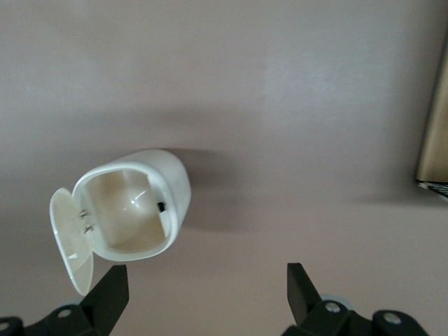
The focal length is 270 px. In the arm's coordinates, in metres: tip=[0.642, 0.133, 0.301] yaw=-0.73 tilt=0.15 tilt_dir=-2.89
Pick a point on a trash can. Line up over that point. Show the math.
Trash can: at (136, 203)
Going straight down, the gripper lands at: (236, 155)
Offset right in the picture ~ -0.155 m
Offset up in the picture ~ -0.065 m
Picture right, in the arm's axes = (cos(yaw), sin(yaw)) = (cos(-0.73), sin(-0.73)) = (0.745, -0.667)
Picture up, in the arm's axes = (-sin(yaw), cos(yaw)) = (0.667, 0.745)
Move = offset right * picture right + offset up * picture up = -0.155 * (0.745, -0.667) + (-0.065) * (0.667, 0.745) = (-0.159, 0.055) m
Target = tip + move = (0.642, 0.133) + (-0.159, 0.055) = (0.483, 0.188) m
Length of the move = sqrt((-0.159)**2 + 0.055**2) = 0.168 m
Lined up already (within 0.02 m)? 0.168 >= 0.02, so no
